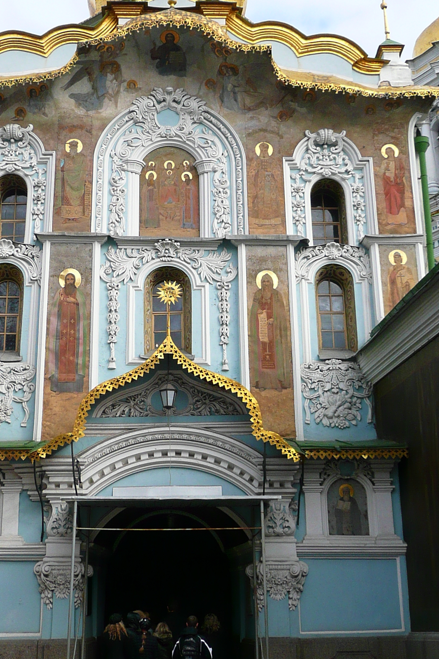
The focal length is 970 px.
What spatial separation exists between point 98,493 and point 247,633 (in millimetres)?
3617

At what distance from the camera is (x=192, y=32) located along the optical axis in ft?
56.1

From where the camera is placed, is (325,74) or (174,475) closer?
(174,475)

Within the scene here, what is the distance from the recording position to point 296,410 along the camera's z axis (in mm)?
15959

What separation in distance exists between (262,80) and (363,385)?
5845 millimetres

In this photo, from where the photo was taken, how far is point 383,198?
56.9ft

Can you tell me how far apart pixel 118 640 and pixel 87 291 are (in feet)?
19.8

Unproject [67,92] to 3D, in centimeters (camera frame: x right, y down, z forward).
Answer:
(-277, -431, 1736)

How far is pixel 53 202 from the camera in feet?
55.2

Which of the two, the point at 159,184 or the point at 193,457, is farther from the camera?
the point at 159,184

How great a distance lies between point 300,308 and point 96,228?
3.77m

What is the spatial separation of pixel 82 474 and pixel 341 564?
4.24m

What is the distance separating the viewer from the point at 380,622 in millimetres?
14828

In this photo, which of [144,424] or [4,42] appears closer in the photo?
[144,424]

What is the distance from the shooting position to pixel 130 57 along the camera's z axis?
1742 cm

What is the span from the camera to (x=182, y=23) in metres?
16.9

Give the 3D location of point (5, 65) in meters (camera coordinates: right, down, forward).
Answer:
(-3.95, -4.86, 17.56)

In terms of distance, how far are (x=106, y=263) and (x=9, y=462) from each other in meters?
3.76

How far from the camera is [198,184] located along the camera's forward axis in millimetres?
17281

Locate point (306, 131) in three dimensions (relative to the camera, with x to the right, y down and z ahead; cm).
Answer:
(158, -360, 1758)

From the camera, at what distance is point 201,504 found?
14.1 meters
